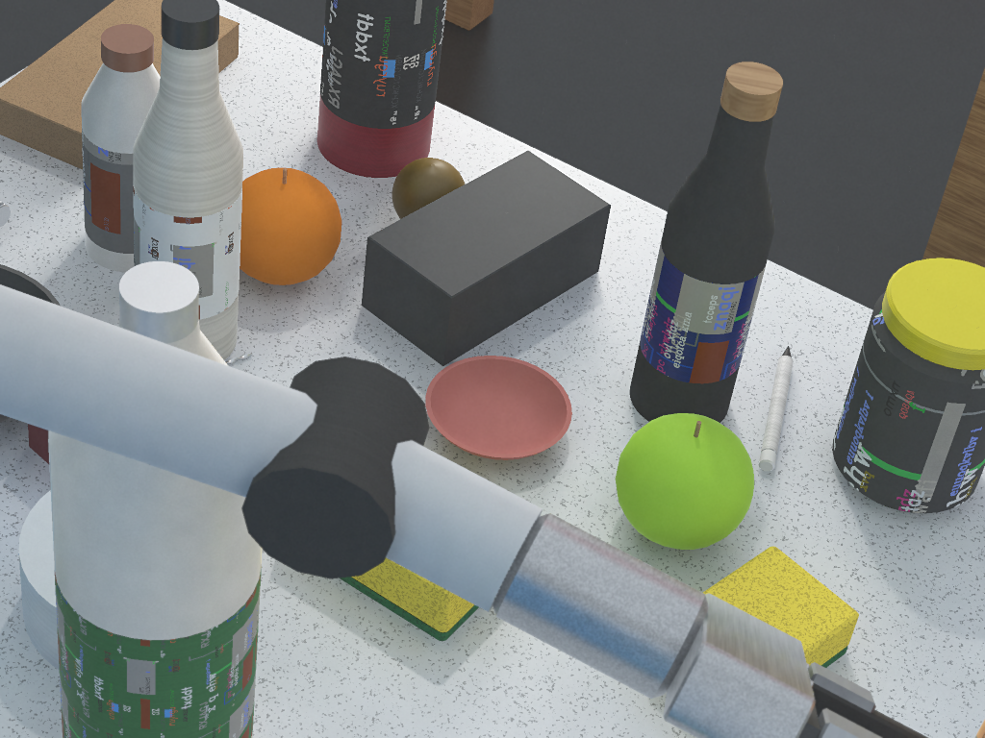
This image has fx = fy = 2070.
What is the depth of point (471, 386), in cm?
121.3
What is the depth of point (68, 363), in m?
0.676
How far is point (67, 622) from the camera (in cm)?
87.9
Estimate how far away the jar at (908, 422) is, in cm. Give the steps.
Actual span ≈ 14.2 cm
Edge pixels: (908, 264), (908, 511)
Span in the image = 511 − 264 = 247 px
Distance = focal length × actual span / span in the image = 2070 × 14.2 / 247 = 119.0 cm
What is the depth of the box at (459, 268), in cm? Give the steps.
Actual span ≈ 15.4 cm
Edge pixels: (379, 318), (588, 190)
Span in the image = √((588 − 379)² + (318 − 190)²) = 245 px
Distance = focal length × actual span / span in the image = 2070 × 15.4 / 245 = 130.1 cm
